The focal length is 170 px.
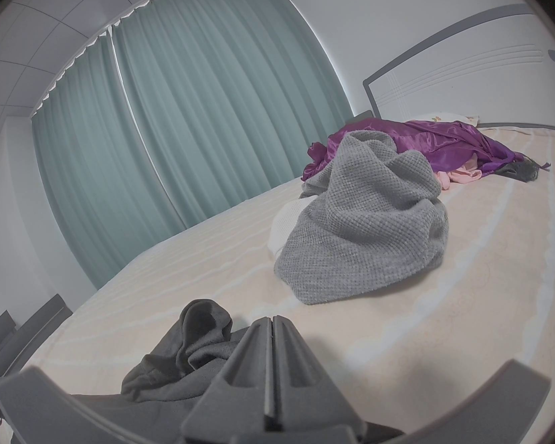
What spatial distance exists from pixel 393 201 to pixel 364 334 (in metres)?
0.112

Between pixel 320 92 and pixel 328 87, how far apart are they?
0.297ft

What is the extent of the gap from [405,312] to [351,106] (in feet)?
5.373

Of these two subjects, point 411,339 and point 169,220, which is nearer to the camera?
point 411,339

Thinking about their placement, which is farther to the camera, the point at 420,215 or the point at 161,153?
the point at 161,153

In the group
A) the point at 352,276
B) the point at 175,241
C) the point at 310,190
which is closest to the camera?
the point at 352,276

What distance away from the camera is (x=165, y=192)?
4.221 ft

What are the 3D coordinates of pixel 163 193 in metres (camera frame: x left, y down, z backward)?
(0.954, -0.248, -1.282)

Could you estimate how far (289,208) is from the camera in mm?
270

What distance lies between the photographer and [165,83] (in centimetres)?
101.2

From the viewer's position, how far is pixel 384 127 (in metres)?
0.246

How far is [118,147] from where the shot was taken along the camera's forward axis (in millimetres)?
1090

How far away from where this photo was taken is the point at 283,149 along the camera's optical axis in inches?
52.15

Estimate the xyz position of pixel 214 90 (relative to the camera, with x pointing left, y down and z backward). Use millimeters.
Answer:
(469, -1021, -1108)

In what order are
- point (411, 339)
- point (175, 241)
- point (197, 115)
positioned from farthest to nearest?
point (197, 115), point (175, 241), point (411, 339)

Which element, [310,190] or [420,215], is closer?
[420,215]

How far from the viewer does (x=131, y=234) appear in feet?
4.378

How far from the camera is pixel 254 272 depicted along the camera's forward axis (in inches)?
8.76

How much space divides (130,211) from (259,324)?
70.86 inches

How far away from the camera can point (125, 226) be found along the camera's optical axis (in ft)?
4.285

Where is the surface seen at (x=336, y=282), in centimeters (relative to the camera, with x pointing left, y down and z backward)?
(-4.7, 4.8, -13.1)

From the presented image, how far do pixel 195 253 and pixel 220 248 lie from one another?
93mm

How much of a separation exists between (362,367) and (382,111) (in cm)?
136.3
